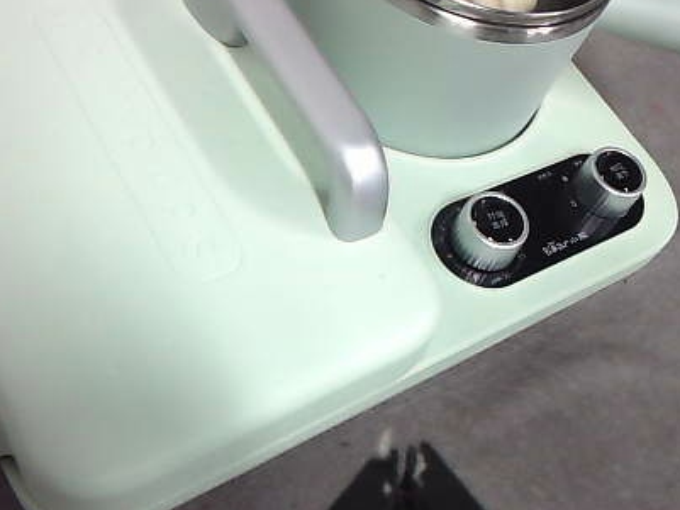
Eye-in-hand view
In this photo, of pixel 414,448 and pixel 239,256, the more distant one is pixel 414,448.
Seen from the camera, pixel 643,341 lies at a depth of forty-three centimetres.
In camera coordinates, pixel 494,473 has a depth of thirty-seven centimetres.
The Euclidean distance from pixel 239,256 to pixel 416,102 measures twelve centimetres.
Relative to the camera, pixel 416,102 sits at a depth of thirty-six centimetres.
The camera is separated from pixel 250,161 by thirty-two centimetres.
